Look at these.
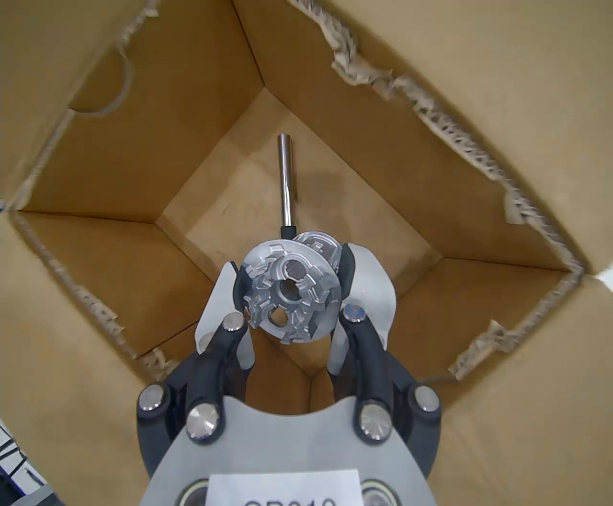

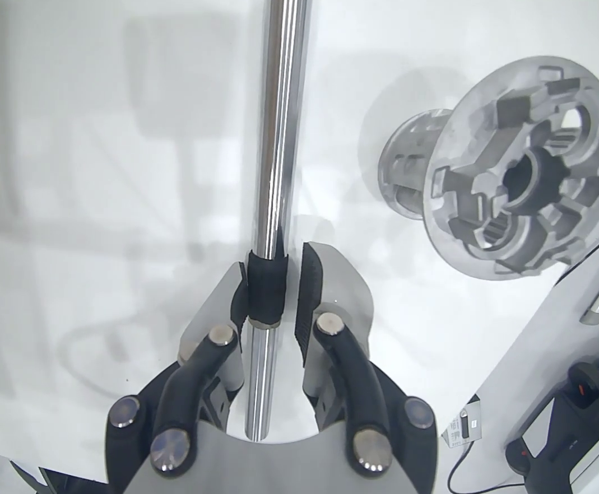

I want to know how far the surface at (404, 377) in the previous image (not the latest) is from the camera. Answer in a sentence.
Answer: I'd estimate 74 millimeters.
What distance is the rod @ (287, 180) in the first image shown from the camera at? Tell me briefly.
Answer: Estimated at 269 millimeters.
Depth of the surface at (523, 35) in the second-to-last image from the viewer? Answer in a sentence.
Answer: Its depth is about 104 millimeters.
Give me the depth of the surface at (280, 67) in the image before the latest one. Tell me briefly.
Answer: Roughly 196 millimeters from the viewpoint.
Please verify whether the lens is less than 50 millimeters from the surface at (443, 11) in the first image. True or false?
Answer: False
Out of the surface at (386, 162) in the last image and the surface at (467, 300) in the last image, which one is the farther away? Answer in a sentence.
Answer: The surface at (467, 300) in the last image is further.
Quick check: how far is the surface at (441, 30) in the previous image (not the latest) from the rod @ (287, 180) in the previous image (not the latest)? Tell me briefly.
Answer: 185 millimeters or so.
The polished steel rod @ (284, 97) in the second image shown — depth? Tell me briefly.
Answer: Approximately 91 millimeters.
